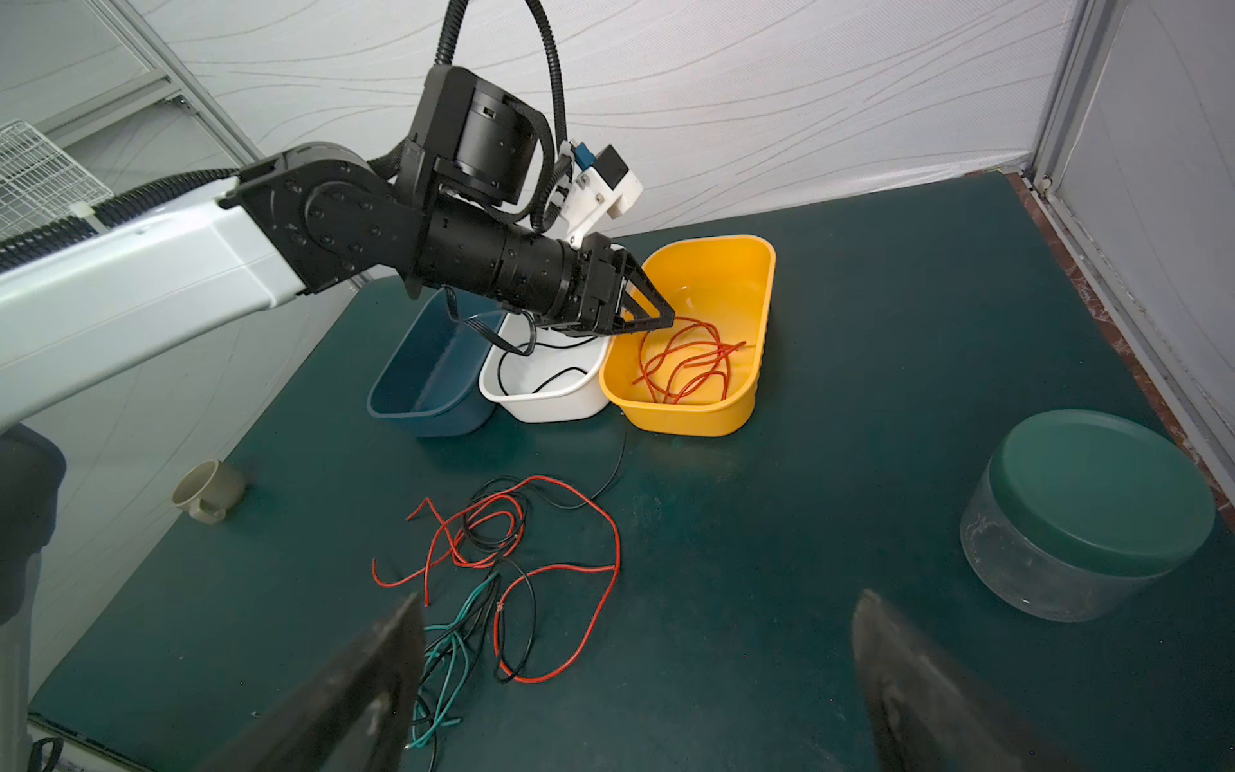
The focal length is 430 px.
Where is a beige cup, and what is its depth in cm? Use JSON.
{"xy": [208, 491], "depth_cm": 57.3}
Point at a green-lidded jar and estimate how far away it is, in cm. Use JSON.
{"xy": [1091, 505], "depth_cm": 21.7}
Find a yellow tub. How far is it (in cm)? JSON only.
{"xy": [709, 275], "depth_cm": 56.6}
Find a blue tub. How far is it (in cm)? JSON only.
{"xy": [426, 395], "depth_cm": 62.3}
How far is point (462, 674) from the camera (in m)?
0.373
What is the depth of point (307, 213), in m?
0.221
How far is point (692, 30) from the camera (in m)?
0.528
